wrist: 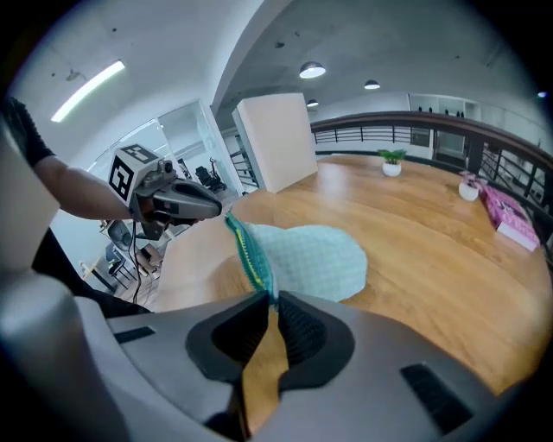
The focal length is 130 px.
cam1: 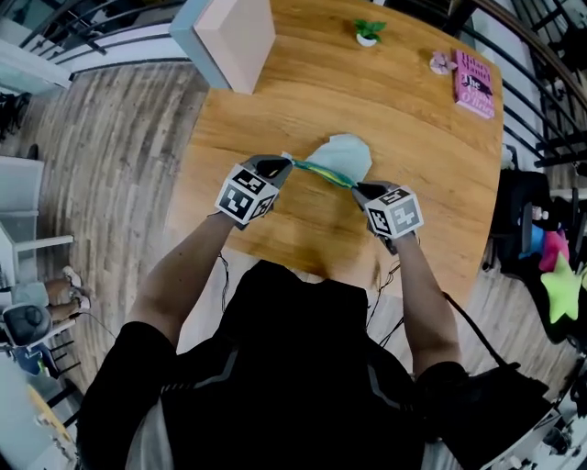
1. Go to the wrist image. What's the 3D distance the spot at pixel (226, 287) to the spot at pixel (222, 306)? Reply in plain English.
Straight line: 0.153 m.
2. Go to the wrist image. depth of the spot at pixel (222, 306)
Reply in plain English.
Maybe 0.073 m.
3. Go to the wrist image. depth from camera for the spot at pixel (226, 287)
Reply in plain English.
About 0.207 m.
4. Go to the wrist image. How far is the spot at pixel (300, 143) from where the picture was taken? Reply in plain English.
Close to 0.426 m.
